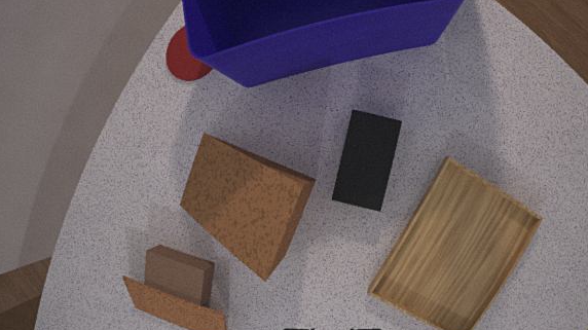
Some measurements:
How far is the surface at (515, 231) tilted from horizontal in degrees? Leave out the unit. 0
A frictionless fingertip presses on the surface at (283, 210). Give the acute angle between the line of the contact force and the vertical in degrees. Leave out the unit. 32
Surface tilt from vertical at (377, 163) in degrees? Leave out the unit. 90
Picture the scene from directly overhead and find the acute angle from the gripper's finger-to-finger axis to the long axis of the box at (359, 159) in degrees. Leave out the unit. 77
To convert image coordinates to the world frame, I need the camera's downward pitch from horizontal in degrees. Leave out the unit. 79
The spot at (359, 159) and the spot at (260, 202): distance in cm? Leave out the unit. 12
